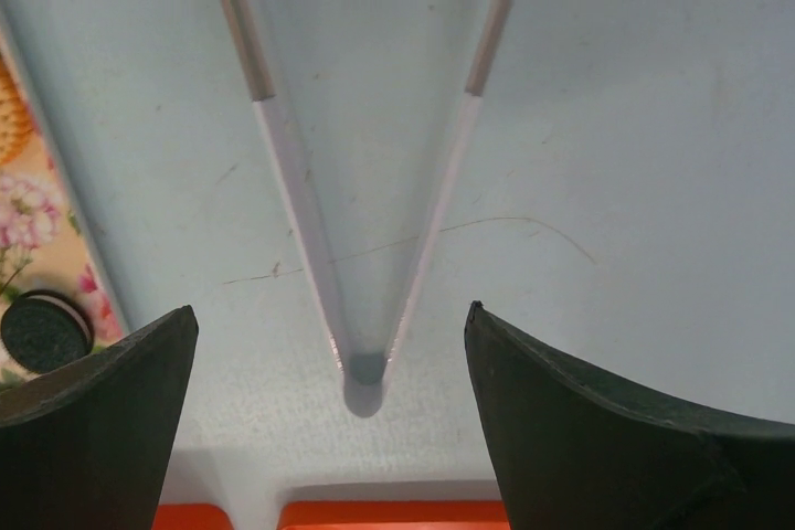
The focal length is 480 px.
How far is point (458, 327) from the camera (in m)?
0.22
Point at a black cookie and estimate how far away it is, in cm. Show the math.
Position in the image: (45, 325)
Edges: (7, 348), (82, 311)
Apparent span = √((82 − 7)² + (348 − 311)²) = 84 px
Physical span ≈ 4.4 cm
Distance = focal length × physical span / apparent span = 480 × 4.4 / 84 = 25.1 cm
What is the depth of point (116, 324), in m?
0.24
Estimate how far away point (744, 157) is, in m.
0.18
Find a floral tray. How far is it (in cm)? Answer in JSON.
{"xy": [9, 201], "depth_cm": 22.3}
